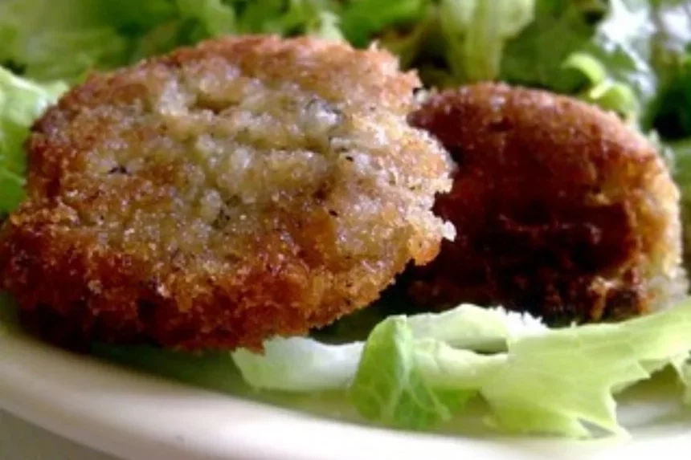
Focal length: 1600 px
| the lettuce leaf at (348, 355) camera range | 26.8 cm |
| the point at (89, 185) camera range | 27.5 cm |
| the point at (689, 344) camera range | 25.9 cm |
